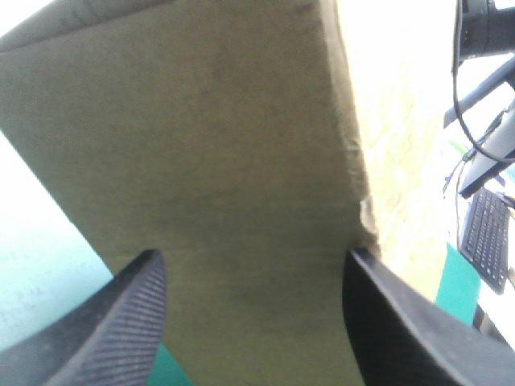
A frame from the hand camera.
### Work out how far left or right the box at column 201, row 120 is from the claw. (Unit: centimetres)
1.6 cm to the left.

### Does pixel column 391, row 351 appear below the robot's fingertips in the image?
Yes.

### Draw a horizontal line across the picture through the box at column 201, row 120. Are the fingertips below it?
Yes.

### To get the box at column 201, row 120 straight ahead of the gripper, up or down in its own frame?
Up.

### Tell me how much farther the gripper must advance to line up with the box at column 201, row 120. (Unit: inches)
0.2 in.

